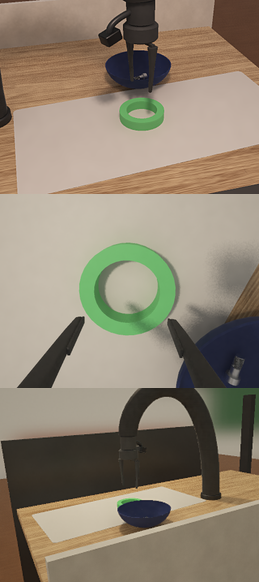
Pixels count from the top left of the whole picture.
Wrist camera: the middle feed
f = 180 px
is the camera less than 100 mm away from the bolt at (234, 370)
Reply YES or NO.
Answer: NO
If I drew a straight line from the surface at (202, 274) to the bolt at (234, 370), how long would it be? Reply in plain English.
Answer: Straight-line distance, the surface at (202, 274) to the bolt at (234, 370): 137 mm.
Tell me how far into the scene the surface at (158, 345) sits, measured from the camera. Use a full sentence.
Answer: The range from the camera to the surface at (158, 345) is 257 mm.
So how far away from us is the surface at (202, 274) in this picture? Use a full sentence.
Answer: From the lens, the surface at (202, 274) is about 221 mm away.
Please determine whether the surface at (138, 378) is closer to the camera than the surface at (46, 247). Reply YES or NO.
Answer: NO
